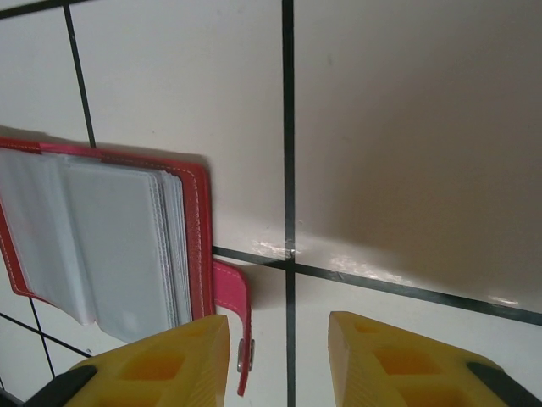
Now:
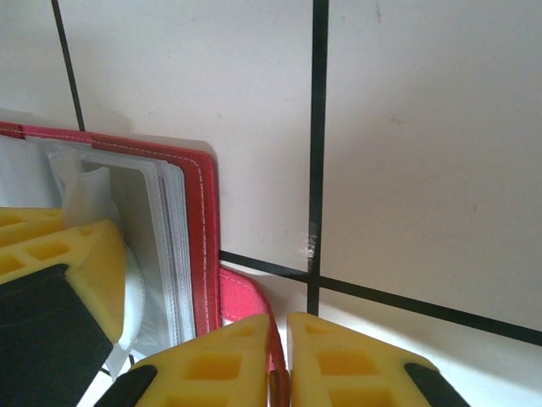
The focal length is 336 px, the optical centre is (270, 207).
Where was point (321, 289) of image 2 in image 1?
[296, 274]
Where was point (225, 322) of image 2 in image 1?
[217, 309]
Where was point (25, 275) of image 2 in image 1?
moved
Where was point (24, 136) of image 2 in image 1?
[40, 152]
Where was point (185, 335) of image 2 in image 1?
[182, 322]
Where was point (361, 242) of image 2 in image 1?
[325, 233]
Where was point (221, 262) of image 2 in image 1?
[213, 256]
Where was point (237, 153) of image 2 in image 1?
[226, 164]
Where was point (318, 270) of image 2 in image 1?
[294, 258]
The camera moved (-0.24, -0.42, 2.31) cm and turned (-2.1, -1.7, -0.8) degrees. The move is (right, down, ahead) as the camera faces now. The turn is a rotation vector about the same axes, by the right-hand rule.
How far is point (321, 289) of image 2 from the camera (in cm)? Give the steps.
Match in image 1: (296, 274)
Lens distortion: small
Without the rotation = (296, 274) rotated by (2.1, 1.7, 0.8) degrees = (305, 262)
Disparity in y = 262 - 289 = -27 px
Pixels from centre = 262 - 207 = 55 px
Depth = (focal length · move down - pixels from centre · move ahead) / disparity = (336 · (-0.42) - 55 · 2.31) / (-27) = (-141.12 - 127.05) / (-27) = -268.17 / (-27) = 9.9 cm
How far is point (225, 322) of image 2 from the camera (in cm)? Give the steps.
Match in image 1: (217, 309)
Lens distortion: small
Without the rotation = (217, 309) rotated by (2.1, 1.7, 0.8) degrees = (226, 295)
Disparity in y = 295 - 322 = -27 px
Pixels from centre = 295 - 207 = 88 px
Depth = (focal length · move down - pixels from centre · move ahead) / disparity = (336 · (-0.42) - 88 · 2.31) / (-27) = (-141.12 - 203.28) / (-27) = -344.4 / (-27) = 12.8 cm
